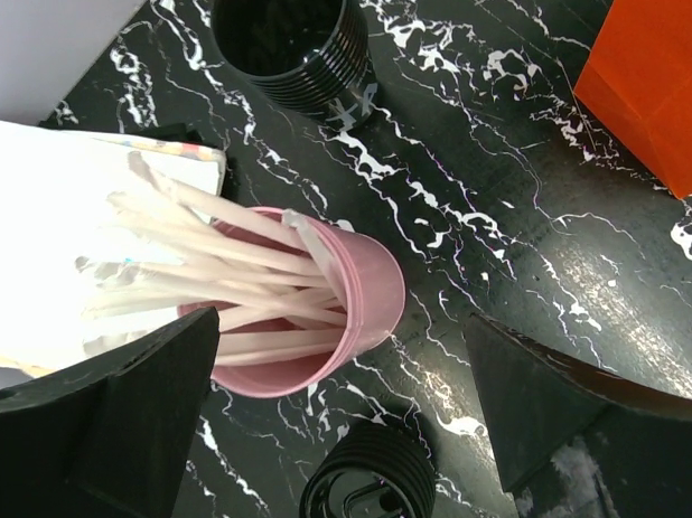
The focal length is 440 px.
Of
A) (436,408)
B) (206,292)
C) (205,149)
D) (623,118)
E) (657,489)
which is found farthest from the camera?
(205,149)

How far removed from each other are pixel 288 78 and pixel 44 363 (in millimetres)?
379

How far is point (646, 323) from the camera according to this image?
12.35 inches

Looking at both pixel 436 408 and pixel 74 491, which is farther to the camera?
pixel 436 408

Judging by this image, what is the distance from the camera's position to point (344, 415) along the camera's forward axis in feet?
1.24

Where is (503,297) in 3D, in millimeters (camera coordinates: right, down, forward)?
(125, 30, 345)

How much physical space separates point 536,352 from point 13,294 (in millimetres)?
500

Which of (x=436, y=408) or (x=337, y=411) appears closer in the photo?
(x=436, y=408)

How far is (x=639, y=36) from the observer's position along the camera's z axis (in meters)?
0.23

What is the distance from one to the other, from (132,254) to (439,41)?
0.34 meters

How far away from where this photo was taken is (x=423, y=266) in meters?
0.36

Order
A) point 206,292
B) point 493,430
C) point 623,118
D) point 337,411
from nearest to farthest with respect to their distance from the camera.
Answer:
point 493,430
point 206,292
point 623,118
point 337,411

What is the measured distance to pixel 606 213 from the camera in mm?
325

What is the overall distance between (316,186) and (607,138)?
0.24 meters

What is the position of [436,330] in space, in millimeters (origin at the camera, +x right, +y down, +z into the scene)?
(74, 59, 359)

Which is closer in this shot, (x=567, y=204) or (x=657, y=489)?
(x=657, y=489)

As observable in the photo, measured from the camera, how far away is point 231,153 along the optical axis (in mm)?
425

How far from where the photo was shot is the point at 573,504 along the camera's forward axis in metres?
0.08

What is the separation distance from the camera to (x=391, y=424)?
367mm

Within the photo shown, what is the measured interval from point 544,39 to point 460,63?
0.07 metres

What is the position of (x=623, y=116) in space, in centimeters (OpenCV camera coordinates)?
(19.0, -9.7, 29.7)

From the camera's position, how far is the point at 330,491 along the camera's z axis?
0.32m

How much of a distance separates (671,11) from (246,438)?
1.394ft
